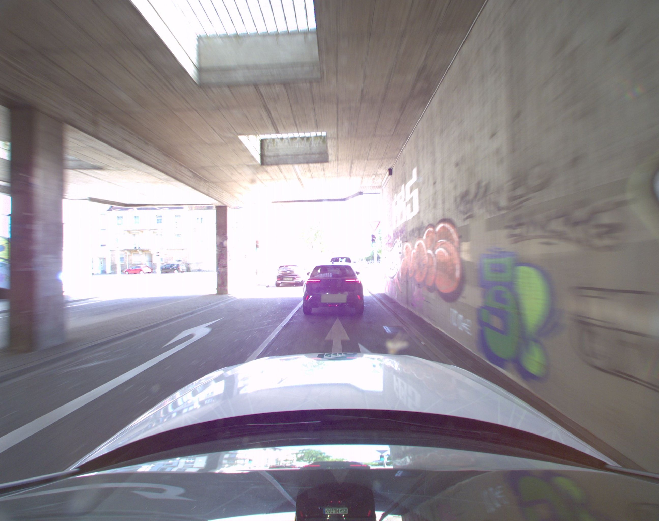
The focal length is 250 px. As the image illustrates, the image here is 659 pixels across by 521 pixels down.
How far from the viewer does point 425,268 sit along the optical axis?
586 cm

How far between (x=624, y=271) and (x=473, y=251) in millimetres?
1953

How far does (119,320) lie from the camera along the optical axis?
243 inches

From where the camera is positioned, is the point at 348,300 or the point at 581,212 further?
the point at 348,300

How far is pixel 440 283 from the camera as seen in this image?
501 cm

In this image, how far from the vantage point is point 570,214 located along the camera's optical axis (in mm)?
2175

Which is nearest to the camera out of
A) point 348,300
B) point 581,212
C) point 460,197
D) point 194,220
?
point 581,212

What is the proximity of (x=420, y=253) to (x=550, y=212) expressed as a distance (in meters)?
3.79

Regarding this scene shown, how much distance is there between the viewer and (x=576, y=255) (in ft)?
6.99

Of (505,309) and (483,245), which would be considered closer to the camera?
(505,309)

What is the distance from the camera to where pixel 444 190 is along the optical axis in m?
4.72

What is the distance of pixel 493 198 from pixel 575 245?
1279mm

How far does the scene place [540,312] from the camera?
98.0 inches

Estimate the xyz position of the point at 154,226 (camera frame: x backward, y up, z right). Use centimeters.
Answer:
(-4404, 568, -3216)

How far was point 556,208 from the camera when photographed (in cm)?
229

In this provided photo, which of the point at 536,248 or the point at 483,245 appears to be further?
the point at 483,245

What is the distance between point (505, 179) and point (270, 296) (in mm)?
9783

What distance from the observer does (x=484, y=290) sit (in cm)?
345

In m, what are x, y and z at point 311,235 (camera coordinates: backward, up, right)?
(-50.81, 4.67, -4.57)

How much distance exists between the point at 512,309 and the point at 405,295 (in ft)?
15.6

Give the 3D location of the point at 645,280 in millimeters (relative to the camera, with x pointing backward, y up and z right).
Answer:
(-1656, -142, 2092)

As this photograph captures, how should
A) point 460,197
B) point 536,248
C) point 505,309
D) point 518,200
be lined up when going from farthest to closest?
1. point 460,197
2. point 505,309
3. point 518,200
4. point 536,248

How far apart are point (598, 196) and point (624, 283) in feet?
2.23
